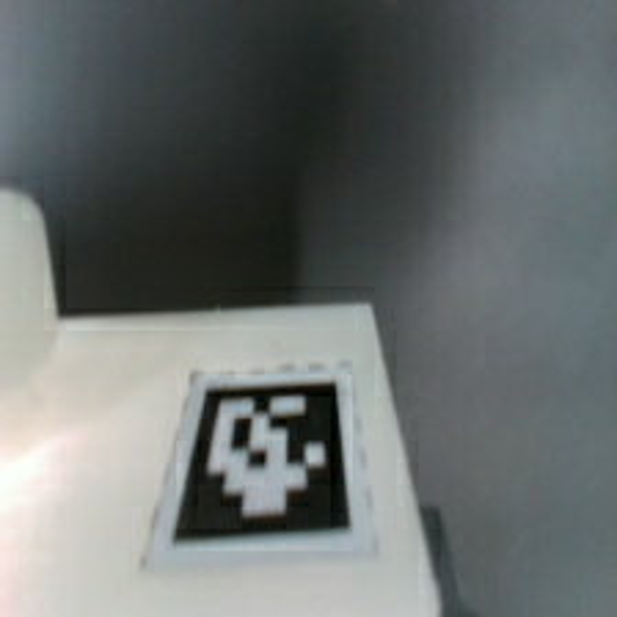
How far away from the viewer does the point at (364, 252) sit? 4.5 inches
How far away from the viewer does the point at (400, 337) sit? 4.7 inches
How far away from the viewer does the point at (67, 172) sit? 4.0 inches
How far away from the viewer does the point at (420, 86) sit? 4.2 inches
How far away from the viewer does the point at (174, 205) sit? 4.2 inches
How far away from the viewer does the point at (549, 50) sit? 4.2 inches
